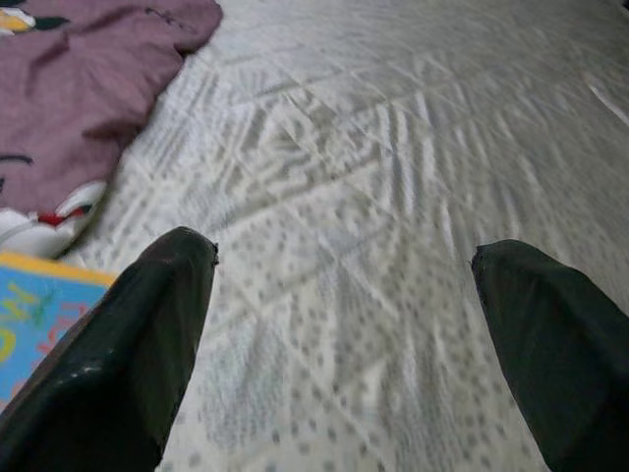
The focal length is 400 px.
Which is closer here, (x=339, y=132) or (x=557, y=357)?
(x=557, y=357)

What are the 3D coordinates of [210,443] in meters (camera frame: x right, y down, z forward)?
(-0.075, 0.152, 0.286)

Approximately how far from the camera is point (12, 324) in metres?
0.307

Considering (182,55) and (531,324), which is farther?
(182,55)

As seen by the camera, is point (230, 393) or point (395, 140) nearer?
point (230, 393)

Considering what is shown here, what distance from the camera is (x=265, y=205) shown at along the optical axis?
1.455 feet

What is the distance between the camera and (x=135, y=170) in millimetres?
446

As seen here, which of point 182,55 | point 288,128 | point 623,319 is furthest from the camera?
point 182,55

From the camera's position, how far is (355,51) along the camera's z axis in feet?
2.382

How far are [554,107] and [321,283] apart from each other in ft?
2.019

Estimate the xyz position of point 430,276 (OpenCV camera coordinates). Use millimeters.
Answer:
(121, 45, 415)

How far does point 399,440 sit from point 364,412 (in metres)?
0.033

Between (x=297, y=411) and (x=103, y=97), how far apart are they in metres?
0.413

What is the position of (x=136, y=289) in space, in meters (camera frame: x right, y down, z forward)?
(-0.030, 0.009, 0.066)

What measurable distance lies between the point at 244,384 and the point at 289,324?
0.065 m

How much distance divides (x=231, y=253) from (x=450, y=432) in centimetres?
24.9

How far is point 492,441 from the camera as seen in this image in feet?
1.042

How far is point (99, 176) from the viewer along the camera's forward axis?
1.305 feet

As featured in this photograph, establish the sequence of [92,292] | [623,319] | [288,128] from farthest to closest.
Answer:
[288,128]
[92,292]
[623,319]

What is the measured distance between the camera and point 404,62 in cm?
73.0

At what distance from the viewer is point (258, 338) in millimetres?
342

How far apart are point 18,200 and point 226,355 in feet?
0.786

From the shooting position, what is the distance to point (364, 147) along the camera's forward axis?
1.774ft
